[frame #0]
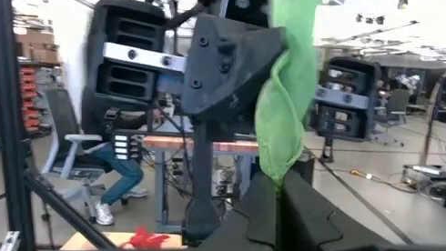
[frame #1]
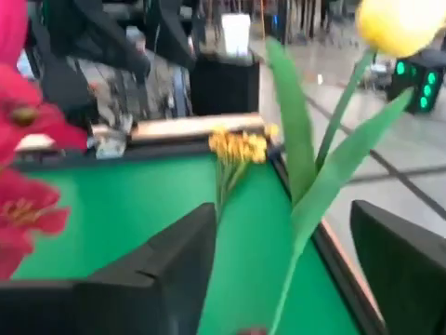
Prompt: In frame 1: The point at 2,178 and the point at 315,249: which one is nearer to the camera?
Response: point at 2,178

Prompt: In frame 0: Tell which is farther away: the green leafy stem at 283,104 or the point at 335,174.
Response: point at 335,174

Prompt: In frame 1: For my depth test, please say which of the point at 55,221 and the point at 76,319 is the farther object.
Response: point at 55,221

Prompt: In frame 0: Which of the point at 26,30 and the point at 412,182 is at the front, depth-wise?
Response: point at 412,182

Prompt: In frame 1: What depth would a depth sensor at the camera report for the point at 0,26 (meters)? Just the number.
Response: 0.13

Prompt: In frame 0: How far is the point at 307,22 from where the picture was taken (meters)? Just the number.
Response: 0.11

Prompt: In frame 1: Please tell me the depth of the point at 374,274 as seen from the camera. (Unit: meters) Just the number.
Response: 0.08

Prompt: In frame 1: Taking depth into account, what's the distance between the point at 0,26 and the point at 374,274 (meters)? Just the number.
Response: 0.17

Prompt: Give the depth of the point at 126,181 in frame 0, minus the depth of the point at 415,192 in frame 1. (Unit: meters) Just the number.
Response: 0.60

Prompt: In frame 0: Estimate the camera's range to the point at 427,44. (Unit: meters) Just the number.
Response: 4.63

